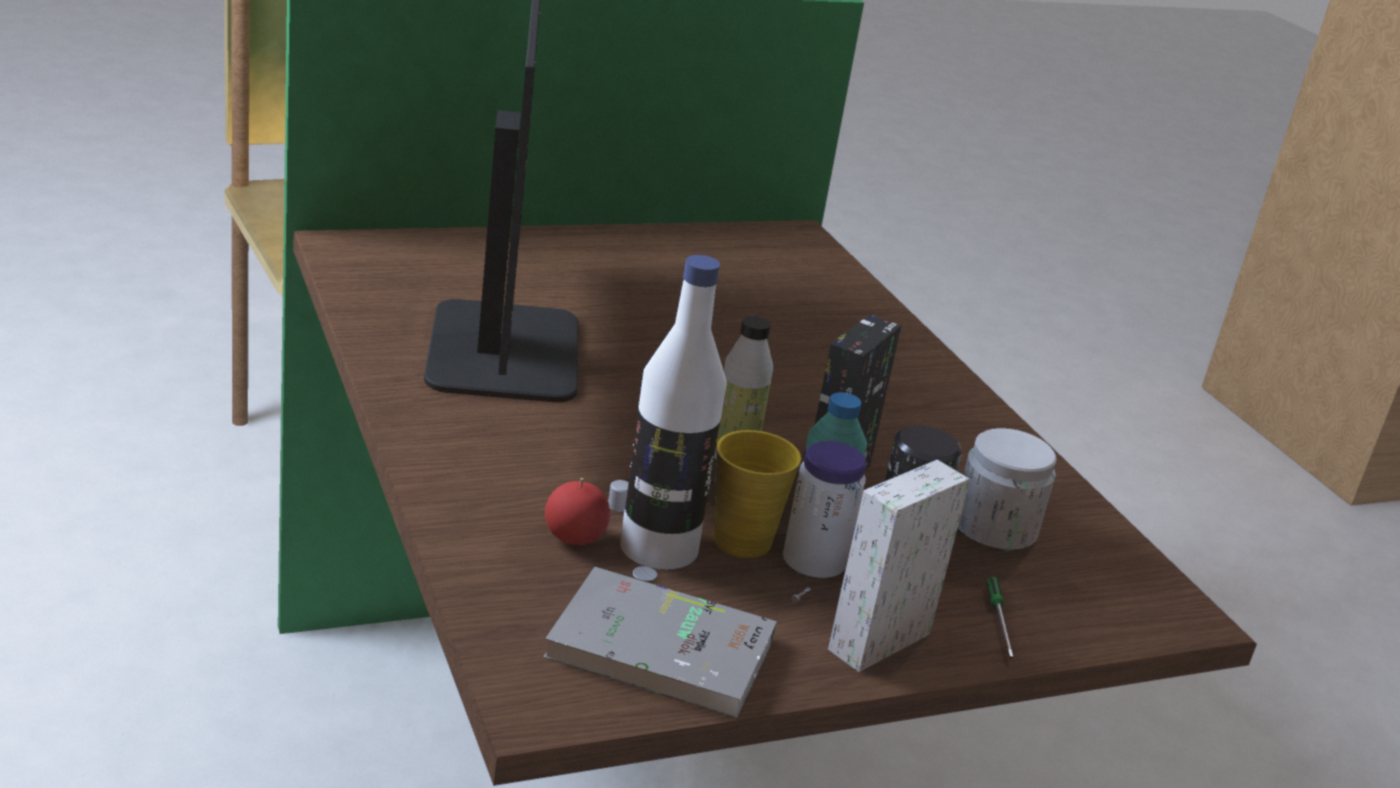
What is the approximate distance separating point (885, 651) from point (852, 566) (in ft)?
0.32

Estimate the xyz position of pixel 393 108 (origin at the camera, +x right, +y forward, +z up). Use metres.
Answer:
(-0.389, 2.002, 0.363)

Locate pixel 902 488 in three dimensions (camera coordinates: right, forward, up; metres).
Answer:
(0.173, 1.343, -0.081)

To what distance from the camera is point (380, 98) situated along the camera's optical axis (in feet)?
6.53

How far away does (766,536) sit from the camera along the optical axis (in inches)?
59.67

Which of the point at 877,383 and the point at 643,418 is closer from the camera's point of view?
the point at 643,418

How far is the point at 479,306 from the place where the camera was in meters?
1.90

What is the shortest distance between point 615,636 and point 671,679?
6.8cm

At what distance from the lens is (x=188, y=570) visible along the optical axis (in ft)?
8.01

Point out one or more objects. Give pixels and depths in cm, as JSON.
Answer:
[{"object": "box", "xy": [897, 563], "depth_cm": 135.0}, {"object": "book", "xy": [662, 641], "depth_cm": 135.7}]

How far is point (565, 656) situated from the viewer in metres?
1.34

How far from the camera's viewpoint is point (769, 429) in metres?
1.75

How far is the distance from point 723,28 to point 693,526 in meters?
0.89

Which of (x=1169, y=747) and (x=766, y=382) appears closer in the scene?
(x=766, y=382)

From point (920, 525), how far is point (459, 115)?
0.97 m

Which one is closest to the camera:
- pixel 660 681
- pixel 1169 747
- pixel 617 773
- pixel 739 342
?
pixel 660 681

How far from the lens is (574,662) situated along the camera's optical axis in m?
1.34

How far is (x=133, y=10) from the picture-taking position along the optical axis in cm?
483.1
